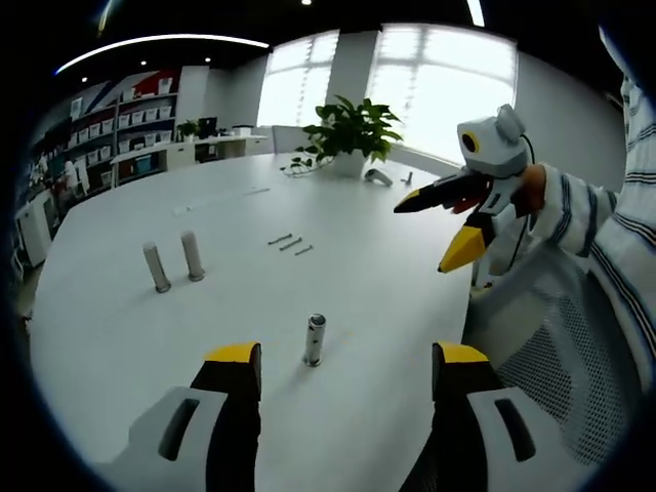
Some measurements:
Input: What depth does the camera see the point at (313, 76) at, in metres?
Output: Estimated at 2.532 m.
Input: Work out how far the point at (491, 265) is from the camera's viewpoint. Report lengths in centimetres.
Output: 88.6 cm or so.
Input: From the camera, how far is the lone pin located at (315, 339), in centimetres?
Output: That's 16.2 cm.
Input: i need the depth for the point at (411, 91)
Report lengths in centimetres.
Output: 189.1 cm from the camera.
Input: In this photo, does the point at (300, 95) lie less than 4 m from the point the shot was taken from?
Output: yes
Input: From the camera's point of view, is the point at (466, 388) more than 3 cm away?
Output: yes
